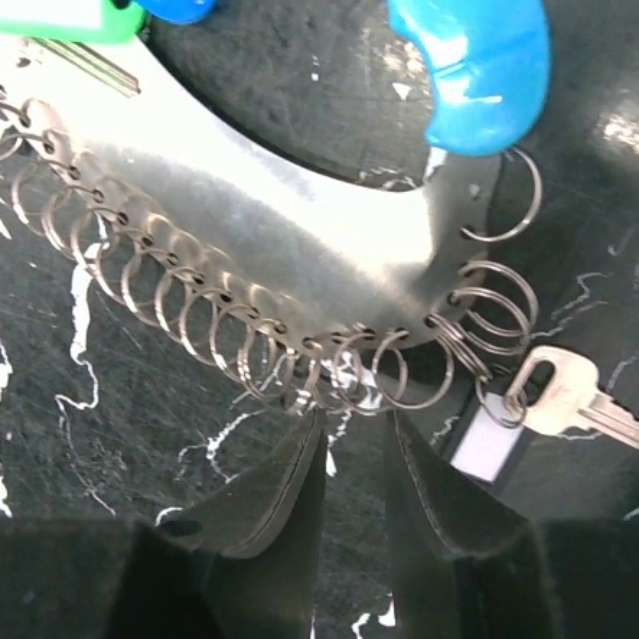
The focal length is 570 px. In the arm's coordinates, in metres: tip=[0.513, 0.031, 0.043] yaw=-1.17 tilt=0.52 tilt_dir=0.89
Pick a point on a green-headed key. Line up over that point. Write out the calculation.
Green-headed key: pixel (65, 18)
Where the gripper would land: (376, 381)
Offset right in the image ≈ -0.076 m
Offset up in the image ≈ 0.097 m
Image right, in the arm's axes = (cos(yaw), sin(yaw)) = (cos(-1.17), sin(-1.17)) = (0.390, -0.921)
Image up, in the arm's axes = (-sin(yaw), cos(yaw)) = (0.921, 0.390)
Move = offset right * image right + offset up * image up = -0.076 * (0.390, -0.921) + 0.097 * (0.921, 0.390) = (0.060, 0.108) m
New position = tip + move = (0.513, 0.031) + (0.060, 0.108) = (0.573, 0.139) m
Distance to move = sqrt(0.060^2 + 0.108^2) = 0.124 m
Lined up before moving (within 0.02 m)? 0.124 >= 0.02, so no
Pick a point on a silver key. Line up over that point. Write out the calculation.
Silver key: pixel (571, 403)
Where the gripper would land: (376, 381)
Offset right in the image ≈ 0.055 m
Offset up in the image ≈ 0.003 m
Image right, in the arm's axes = (cos(yaw), sin(yaw)) = (cos(-1.17), sin(-1.17)) = (0.390, -0.921)
Image up, in the arm's axes = (-sin(yaw), cos(yaw)) = (0.921, 0.390)
Move = offset right * image right + offset up * image up = 0.055 * (0.390, -0.921) + 0.003 * (0.921, 0.390) = (0.024, -0.049) m
New position = tip + move = (0.513, 0.031) + (0.024, -0.049) = (0.537, -0.018) m
Distance to move = sqrt(0.024^2 + (-0.049)^2) = 0.055 m
Lined up before moving (within 0.02 m)? 0.055 >= 0.02, so no
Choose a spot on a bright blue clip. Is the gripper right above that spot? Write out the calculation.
Bright blue clip: pixel (175, 16)
Where the gripper would land: (376, 381)
Offset right in the image ≈ -0.048 m
Offset up in the image ≈ 0.096 m
Image right, in the arm's axes = (cos(yaw), sin(yaw)) = (cos(-1.17), sin(-1.17)) = (0.390, -0.921)
Image up, in the arm's axes = (-sin(yaw), cos(yaw)) = (0.921, 0.390)
Move = offset right * image right + offset up * image up = -0.048 * (0.390, -0.921) + 0.096 * (0.921, 0.390) = (0.070, 0.082) m
New position = tip + move = (0.513, 0.031) + (0.070, 0.082) = (0.583, 0.113) m
Distance to move = sqrt(0.070^2 + 0.082^2) = 0.108 m
Lined up (within 0.02 m)? 0.108 >= 0.02, so no
